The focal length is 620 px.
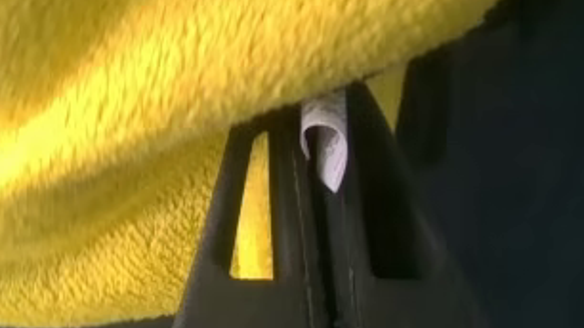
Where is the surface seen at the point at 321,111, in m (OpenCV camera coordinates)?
(0.005, -0.009, 0.103)

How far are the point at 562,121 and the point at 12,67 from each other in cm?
26.4

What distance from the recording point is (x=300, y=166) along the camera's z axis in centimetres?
10.0

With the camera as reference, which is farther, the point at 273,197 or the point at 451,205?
the point at 451,205

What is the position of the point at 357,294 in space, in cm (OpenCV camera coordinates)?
(0.8, 1.7, 8.2)

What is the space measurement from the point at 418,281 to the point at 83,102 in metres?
0.057

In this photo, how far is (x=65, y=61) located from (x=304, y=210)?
44 mm

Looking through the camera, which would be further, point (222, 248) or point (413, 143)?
point (413, 143)

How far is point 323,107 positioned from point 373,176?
1.4 centimetres

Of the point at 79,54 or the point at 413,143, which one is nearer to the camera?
the point at 79,54

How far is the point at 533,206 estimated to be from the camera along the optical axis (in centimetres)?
29.6

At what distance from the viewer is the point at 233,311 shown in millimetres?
79

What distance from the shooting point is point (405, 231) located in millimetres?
92

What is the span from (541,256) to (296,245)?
9.15 inches

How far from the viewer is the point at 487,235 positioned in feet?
1.003

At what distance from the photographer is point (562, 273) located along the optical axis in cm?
28.4

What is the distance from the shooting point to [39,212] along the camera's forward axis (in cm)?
11.6

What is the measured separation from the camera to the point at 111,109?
9.5cm

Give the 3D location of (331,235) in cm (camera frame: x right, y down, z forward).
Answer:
(0.6, 1.0, 9.1)

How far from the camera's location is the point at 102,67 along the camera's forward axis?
94 millimetres
